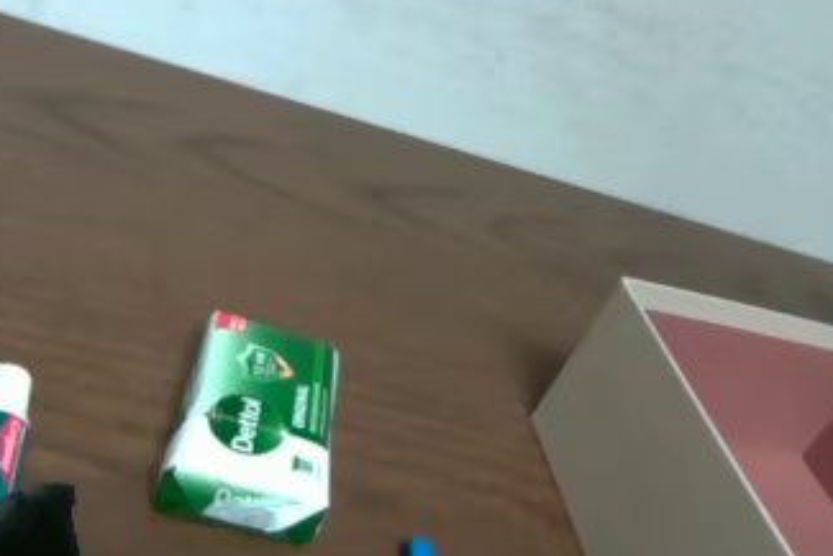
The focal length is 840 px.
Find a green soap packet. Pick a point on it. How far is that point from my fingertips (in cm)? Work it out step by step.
Where the fingertips would meet: at (452, 521), depth ≈ 9.5 cm
Green soap packet: at (244, 459), depth ≈ 28.4 cm
Ahead = object depth - fingertip depth = 28.4 - 9.5 = 18.9 cm
Right of the fingertips ≈ -7.3 cm
Down from the fingertips ≈ 4.6 cm
Distance = √(ahead² + right² + down²) = √(18.9² + (-7.3)² + 4.6²) = 20.8 cm
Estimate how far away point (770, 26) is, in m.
0.652
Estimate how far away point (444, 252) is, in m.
0.517
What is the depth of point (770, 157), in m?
0.726
